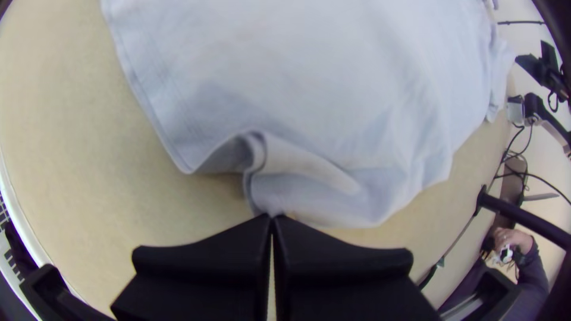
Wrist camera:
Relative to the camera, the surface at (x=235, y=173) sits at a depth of 12.6 centimeters.
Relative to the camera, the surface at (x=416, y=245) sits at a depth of 19.1 centimeters.
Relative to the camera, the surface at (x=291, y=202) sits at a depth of 13.0 centimeters.
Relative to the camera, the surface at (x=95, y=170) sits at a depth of 10.4 centimeters.
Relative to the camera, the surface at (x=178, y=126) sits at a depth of 11.2 centimeters.
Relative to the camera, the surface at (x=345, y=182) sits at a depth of 14.0 centimeters.
